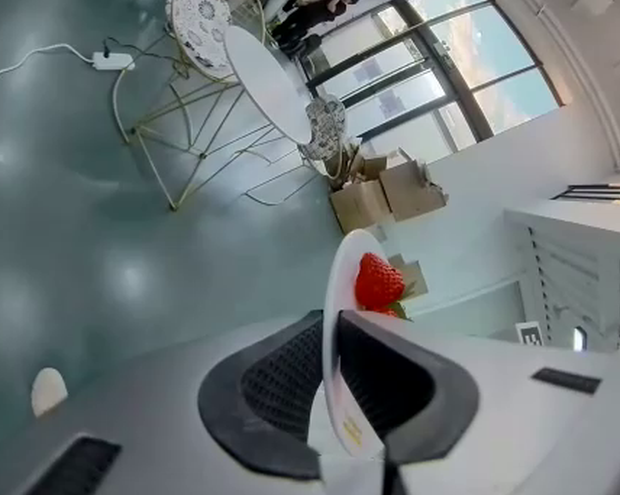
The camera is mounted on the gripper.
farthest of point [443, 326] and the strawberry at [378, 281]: Point [443, 326]
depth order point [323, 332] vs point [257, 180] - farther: Point [257, 180]
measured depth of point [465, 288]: 323.3 centimetres
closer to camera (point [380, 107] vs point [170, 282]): Point [170, 282]
